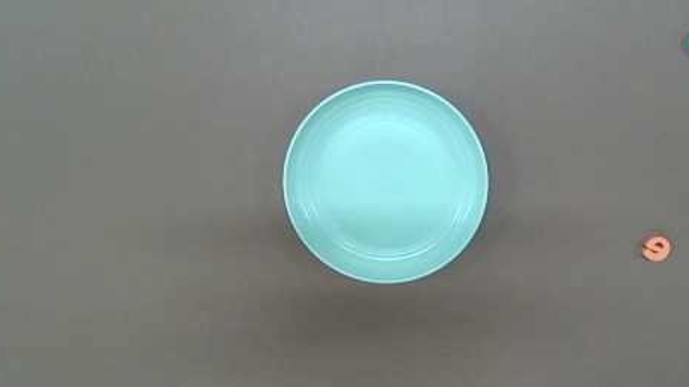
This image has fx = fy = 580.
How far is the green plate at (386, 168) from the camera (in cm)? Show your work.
Physical size ≈ 19.5 cm
Opposite edges: (284, 193), (486, 170)
Size in pixels = sqrt((486 - 284)^2 + (193 - 170)^2) = 203 px
Distance = focal length * physical size / size in pixels = 580 * 19.5 / 203 = 55.7 cm
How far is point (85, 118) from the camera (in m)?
0.571
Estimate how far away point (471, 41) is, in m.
0.556
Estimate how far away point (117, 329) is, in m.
0.611
